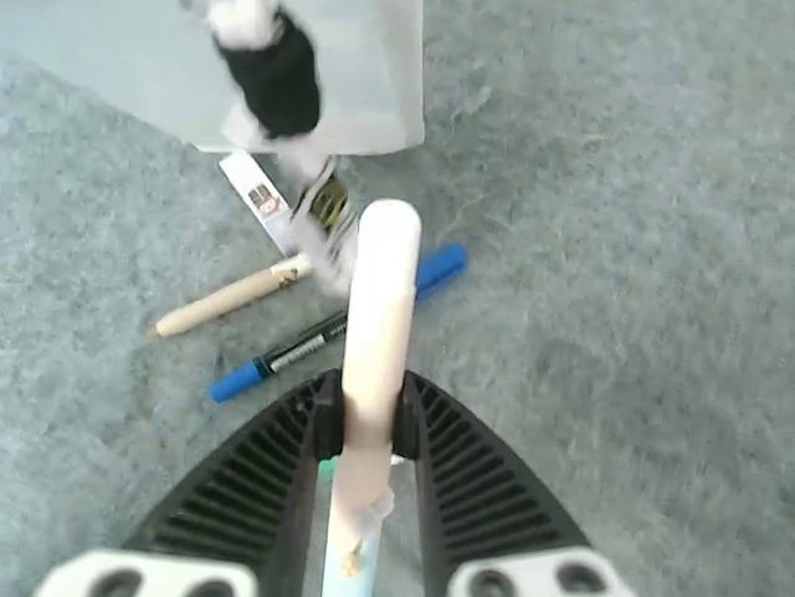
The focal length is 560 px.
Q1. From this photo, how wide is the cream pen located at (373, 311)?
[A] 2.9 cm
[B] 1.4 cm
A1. [B]

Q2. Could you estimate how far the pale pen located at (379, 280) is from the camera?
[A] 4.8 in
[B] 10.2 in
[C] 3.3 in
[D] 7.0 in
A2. [A]

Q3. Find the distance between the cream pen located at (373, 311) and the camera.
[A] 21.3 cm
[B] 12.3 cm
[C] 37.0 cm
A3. [B]

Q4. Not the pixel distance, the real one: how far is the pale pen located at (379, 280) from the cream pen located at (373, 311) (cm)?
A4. 0.7 cm.

